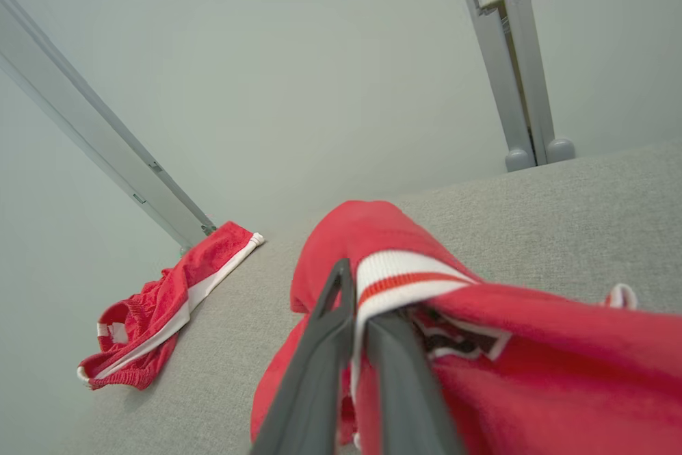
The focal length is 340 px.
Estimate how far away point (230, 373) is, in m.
0.313
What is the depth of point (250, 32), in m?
0.633
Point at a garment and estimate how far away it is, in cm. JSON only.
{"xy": [142, 321], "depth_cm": 42.0}
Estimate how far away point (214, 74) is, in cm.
73.1
